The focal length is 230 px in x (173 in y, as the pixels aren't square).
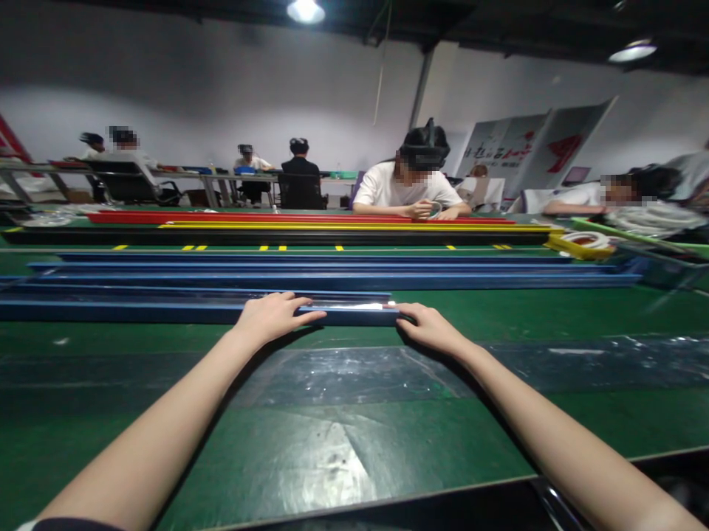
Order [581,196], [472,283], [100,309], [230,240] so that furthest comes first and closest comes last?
[581,196] > [230,240] > [472,283] > [100,309]

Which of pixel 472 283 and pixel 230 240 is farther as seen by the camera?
pixel 230 240

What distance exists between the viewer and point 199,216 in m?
0.832

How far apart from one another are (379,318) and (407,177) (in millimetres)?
1096

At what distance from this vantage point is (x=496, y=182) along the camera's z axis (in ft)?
11.915

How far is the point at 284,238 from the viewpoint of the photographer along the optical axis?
756 millimetres

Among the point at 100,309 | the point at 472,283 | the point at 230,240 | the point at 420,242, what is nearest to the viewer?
the point at 100,309

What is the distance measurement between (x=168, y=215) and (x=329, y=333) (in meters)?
0.898

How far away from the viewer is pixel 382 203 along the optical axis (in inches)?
49.53

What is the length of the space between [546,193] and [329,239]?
7.787 ft

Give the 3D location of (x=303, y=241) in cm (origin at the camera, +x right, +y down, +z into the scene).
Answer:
(-16.6, -10.3, 75.1)

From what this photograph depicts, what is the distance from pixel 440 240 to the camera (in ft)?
2.731

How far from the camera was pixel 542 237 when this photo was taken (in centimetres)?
94.9

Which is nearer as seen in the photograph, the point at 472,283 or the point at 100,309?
the point at 100,309

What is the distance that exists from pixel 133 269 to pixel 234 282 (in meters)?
0.207

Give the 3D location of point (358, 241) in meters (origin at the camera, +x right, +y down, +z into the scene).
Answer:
(0.012, -0.104, 0.772)

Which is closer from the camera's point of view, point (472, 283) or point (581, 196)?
point (472, 283)

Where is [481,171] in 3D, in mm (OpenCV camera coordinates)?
(1736, -1715, 3356)

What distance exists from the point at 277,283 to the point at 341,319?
157mm

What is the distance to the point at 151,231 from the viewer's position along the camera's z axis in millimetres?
729

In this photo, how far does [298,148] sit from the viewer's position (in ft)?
9.366

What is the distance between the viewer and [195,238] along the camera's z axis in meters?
0.710

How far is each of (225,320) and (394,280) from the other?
1.066ft
